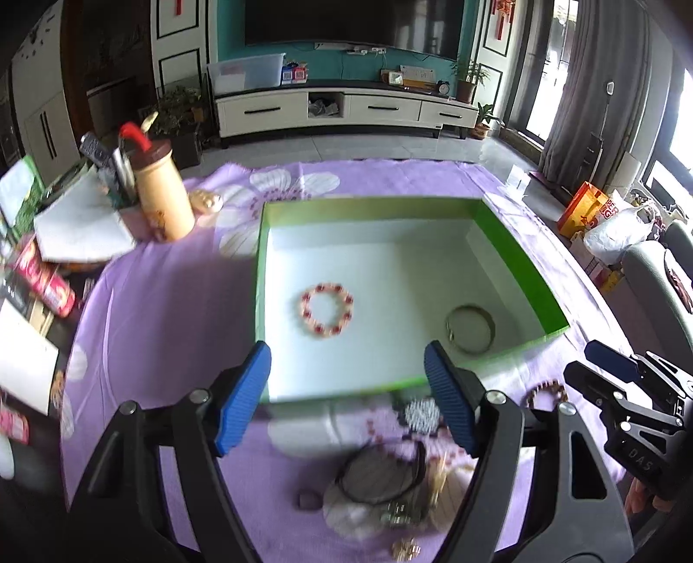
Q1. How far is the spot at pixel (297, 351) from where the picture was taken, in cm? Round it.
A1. Around 24 centimetres.

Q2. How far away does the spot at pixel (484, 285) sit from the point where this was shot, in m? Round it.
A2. Around 0.31 metres.

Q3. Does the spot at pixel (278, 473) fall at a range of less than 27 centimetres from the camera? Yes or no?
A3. Yes.

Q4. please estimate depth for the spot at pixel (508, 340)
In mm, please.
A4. Around 257 millimetres.

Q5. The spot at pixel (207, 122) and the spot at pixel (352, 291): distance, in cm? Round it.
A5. Around 186 centimetres.

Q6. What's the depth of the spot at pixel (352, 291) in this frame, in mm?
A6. Around 293 millimetres.

